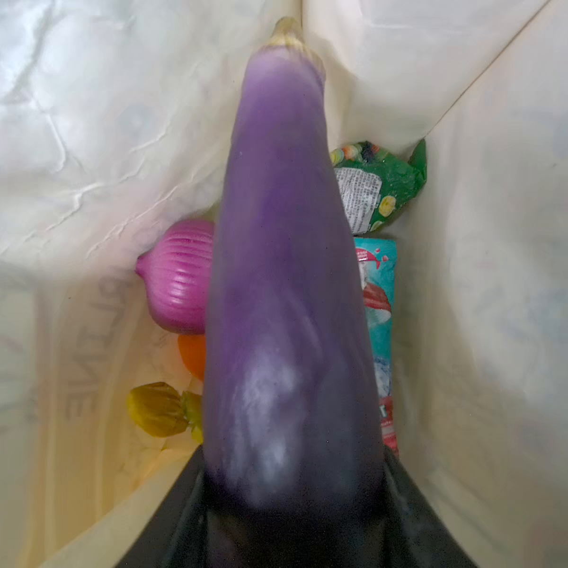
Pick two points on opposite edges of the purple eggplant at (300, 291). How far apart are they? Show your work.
True span ≈ 4.1 cm
Endpoints: (209, 293), (361, 291)
Apparent span = √((361 − 209)² + (293 − 291)²) = 152 px
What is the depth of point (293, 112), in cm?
9.9
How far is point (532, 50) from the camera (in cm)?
12.0
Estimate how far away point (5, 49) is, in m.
0.087
